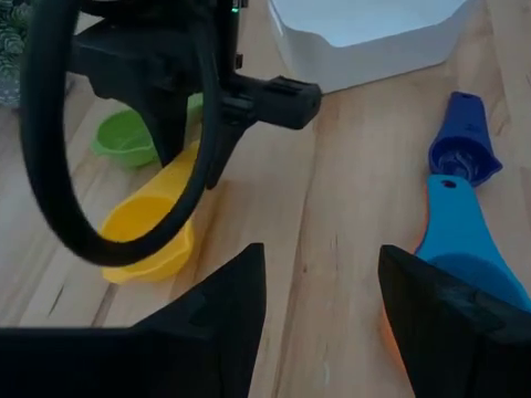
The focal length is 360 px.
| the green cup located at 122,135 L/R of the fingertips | left |
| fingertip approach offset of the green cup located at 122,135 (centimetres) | 25.5 |
